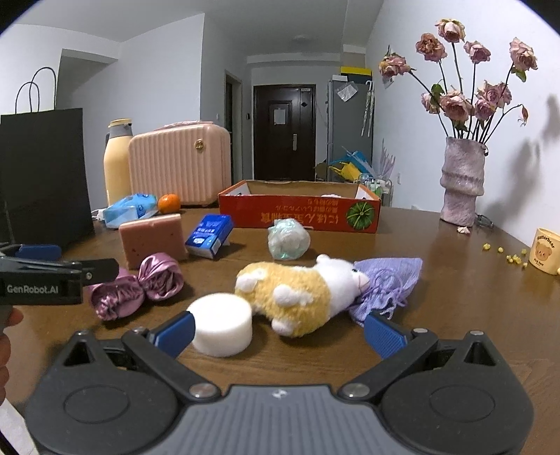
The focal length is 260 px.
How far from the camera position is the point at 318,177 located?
457.2 cm

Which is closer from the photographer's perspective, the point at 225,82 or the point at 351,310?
the point at 351,310

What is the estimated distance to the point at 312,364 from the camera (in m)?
0.205

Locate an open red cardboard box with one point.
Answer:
(300, 213)

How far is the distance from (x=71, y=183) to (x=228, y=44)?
3.786 meters

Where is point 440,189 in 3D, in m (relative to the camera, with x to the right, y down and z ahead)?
(0.836, -0.331, 1.149)

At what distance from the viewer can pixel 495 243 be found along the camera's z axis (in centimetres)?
48.1

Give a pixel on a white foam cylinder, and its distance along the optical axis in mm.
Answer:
(224, 323), 210 mm

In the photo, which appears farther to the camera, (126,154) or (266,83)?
(266,83)

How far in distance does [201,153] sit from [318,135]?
4436mm

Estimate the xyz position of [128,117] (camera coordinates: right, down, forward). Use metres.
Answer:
(-1.981, -1.763, 2.623)

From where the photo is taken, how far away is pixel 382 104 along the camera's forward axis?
2211 mm

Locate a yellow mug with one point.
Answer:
[546, 250]

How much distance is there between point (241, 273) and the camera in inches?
10.08

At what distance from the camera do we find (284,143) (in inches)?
183.90

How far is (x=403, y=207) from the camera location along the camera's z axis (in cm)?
177.6

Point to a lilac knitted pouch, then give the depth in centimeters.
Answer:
[389,284], 25.6 centimeters

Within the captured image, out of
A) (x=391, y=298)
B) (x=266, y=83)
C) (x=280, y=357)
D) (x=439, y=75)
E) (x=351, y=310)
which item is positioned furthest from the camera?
(x=266, y=83)

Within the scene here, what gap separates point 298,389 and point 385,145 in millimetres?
2675

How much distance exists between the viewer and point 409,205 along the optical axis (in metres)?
1.634

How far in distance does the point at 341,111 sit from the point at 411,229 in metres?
2.803
